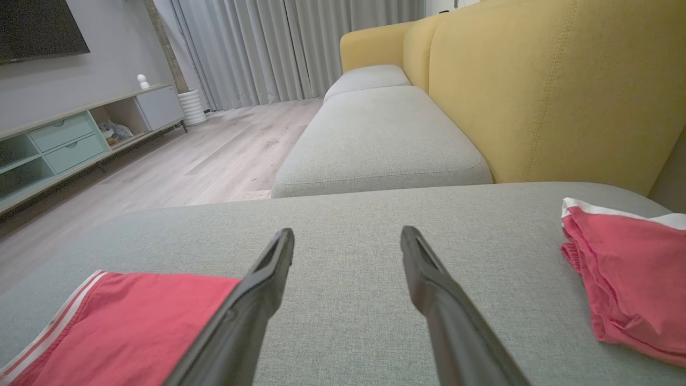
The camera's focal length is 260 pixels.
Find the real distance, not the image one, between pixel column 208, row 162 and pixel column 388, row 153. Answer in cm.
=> Somewhere around 165.0 centimeters.
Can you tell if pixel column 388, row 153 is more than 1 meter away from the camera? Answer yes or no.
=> No
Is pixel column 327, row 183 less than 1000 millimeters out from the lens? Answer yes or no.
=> Yes
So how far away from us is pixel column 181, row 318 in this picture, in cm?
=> 25.1 centimeters from the camera.
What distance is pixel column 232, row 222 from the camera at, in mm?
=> I'd say 450 millimeters.
